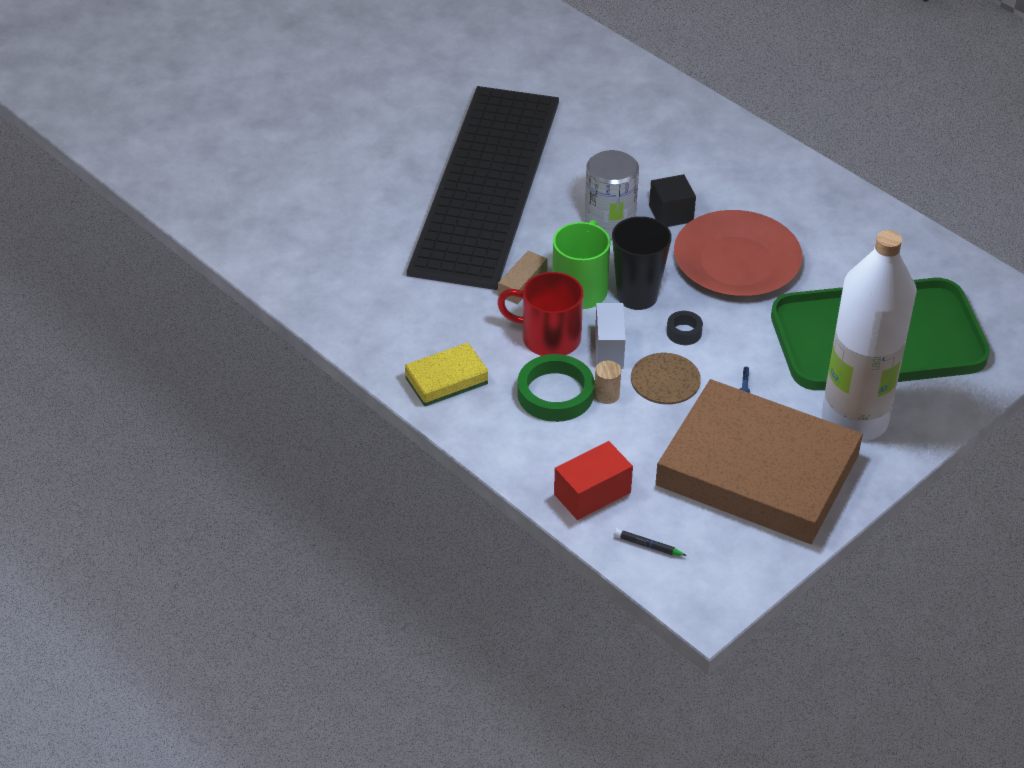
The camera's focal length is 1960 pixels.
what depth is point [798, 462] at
2.45 m
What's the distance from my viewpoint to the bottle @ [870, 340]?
2.41 m
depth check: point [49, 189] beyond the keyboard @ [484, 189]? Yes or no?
Yes
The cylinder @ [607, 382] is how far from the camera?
2.55 m
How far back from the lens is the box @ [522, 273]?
2.72 m
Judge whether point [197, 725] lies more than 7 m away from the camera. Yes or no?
No
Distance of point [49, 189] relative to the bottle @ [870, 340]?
2.09 m
